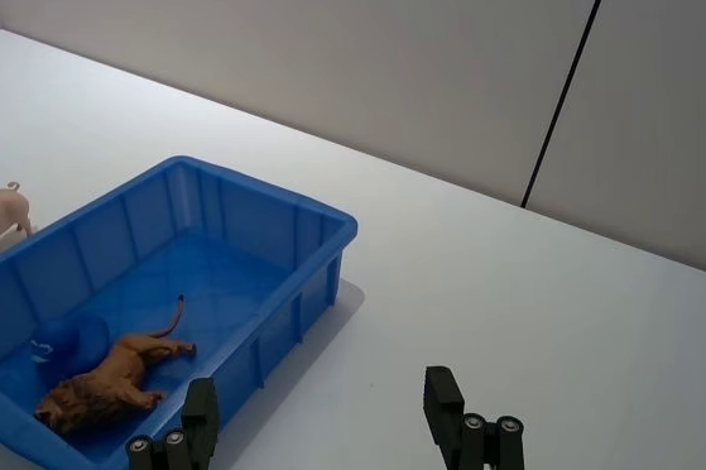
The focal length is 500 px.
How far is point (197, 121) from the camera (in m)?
0.647
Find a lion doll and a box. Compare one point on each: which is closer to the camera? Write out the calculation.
Lion doll: at (106, 382), depth ≈ 29.3 cm
Box: at (282, 217), depth ≈ 39.4 cm
Comparison: 29.3 < 39.4
Answer: lion doll
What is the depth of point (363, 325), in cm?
38.3
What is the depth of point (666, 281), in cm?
43.6
